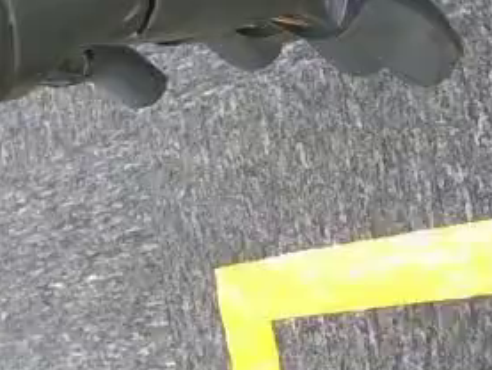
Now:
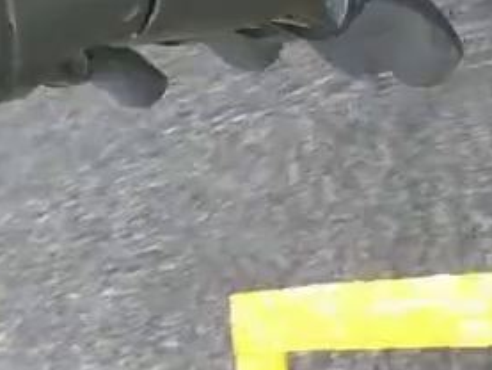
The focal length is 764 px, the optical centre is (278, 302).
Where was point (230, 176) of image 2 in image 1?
[204, 151]
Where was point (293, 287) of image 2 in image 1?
[276, 255]
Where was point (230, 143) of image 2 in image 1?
[201, 117]
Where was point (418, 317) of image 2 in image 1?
[400, 274]
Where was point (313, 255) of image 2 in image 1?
[292, 222]
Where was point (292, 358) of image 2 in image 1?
[279, 326]
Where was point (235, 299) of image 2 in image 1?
[220, 273]
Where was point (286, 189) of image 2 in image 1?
[261, 159]
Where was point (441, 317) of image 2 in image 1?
[423, 272]
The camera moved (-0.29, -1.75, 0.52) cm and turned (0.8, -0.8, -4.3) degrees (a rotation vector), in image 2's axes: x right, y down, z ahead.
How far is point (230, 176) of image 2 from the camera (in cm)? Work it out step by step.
In image 1: (204, 151)
Lens distortion: small
Corrected for the turn = (204, 151) rotated by (-0.8, 0.8, 4.3) degrees = (226, 158)
Shift in y = 158 − 176 = -18 px
Pixels from centre = 158 − 302 = -144 px
Depth = (focal length × move down − pixels from centre × move ahead) ÷ shift = (764 × (-1.75) − (-144) × 0.52) ÷ (-18) = (-1337 − (-74.88)) ÷ (-18) = -1262.12 ÷ (-18) = 70.1 cm
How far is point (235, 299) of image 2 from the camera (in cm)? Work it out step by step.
In image 1: (220, 273)
Lens distortion: small
Corrected for the turn = (220, 273) rotated by (-0.8, 0.8, 4.3) degrees = (233, 280)
Shift in y = 280 − 299 = -19 px
Pixels from centre = 280 − 302 = -22 px
Depth = (focal length × move down − pixels from centre × move ahead) ÷ shift = (764 × (-1.75) − (-22) × 0.52) ÷ (-19) = (-1337 − (-11.44)) ÷ (-19) = -1325.56 ÷ (-19) = 69.8 cm
